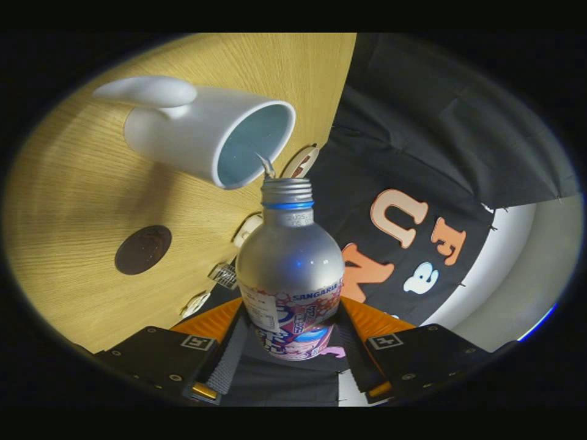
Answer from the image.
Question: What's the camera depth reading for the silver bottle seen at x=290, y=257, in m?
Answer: 0.098

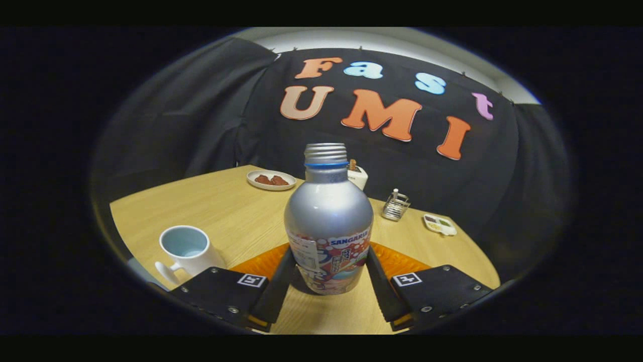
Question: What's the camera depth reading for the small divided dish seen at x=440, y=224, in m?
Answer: 0.591

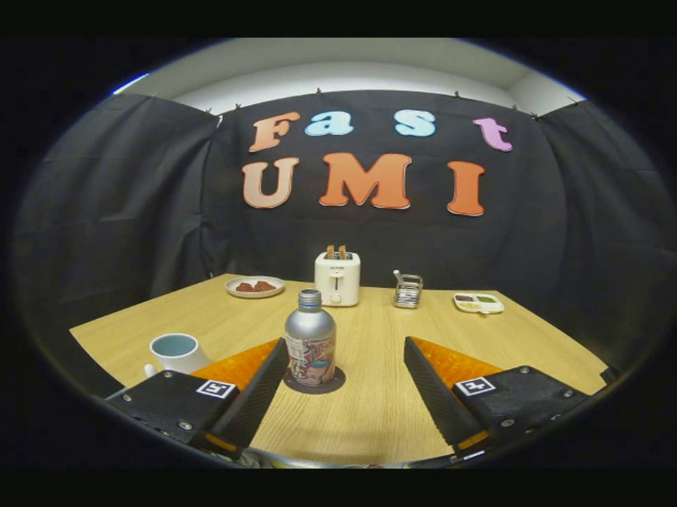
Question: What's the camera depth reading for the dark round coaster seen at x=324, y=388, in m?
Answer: 0.298

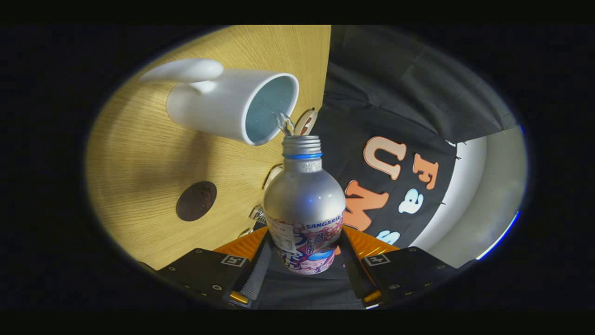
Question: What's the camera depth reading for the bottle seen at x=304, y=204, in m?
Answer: 0.097

